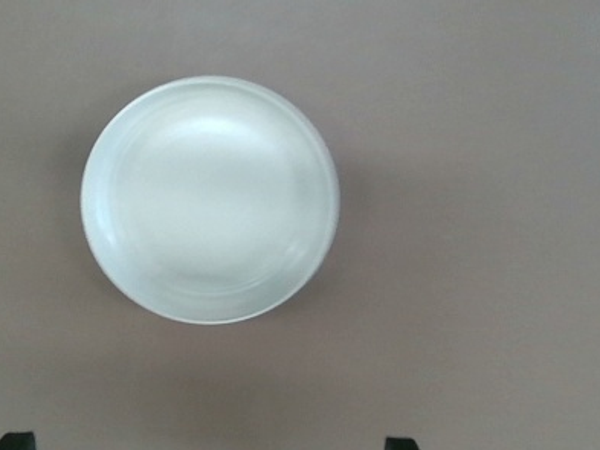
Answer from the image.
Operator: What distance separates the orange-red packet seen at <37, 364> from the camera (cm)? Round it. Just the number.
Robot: Orange-red packet not visible.
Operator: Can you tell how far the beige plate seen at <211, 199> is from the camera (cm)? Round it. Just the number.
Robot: 48
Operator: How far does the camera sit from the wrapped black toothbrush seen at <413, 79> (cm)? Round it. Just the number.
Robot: No wrapped black toothbrush visible.
